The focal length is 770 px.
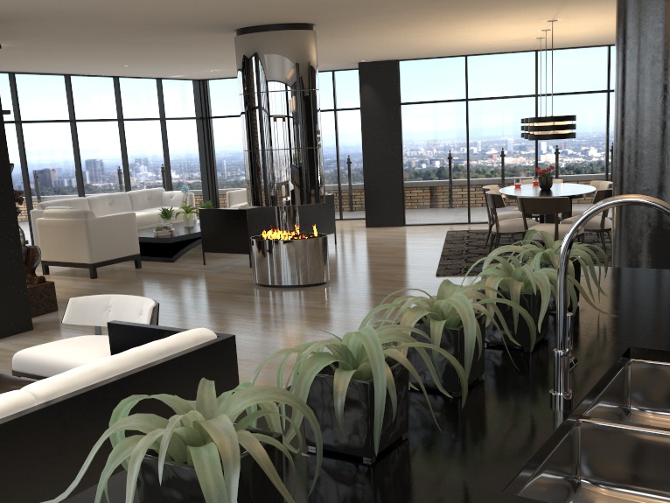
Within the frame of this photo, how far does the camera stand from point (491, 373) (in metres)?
1.77

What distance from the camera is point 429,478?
1.25m

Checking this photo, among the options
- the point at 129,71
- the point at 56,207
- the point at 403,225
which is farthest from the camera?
the point at 403,225

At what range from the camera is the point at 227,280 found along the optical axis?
9.07m

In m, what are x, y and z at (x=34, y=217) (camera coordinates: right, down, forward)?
(-4.45, -0.50, 11.53)

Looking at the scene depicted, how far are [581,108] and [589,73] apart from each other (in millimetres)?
545

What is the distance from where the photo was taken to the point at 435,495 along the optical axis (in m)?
1.18

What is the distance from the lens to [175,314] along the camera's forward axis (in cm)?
742

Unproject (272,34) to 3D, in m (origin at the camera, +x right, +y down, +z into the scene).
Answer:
(-0.63, -2.20, 7.99)

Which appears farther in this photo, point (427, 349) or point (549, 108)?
point (549, 108)

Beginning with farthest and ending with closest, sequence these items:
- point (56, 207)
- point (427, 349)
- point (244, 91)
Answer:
point (56, 207) > point (244, 91) > point (427, 349)

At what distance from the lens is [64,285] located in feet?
30.6

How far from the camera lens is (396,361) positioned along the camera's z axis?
4.65 feet

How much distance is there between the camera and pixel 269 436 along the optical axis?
3.57 ft

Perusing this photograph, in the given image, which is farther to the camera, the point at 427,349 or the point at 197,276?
the point at 197,276

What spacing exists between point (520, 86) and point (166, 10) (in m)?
7.29

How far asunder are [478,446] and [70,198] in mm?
11916

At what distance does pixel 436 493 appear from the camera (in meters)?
1.19

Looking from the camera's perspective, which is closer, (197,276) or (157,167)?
(197,276)

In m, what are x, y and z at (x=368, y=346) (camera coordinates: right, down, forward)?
(0.06, 0.16, 1.27)

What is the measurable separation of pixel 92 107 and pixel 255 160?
5.52 m

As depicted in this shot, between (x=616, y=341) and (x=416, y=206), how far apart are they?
11.3 metres

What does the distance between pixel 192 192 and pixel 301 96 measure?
7017 millimetres
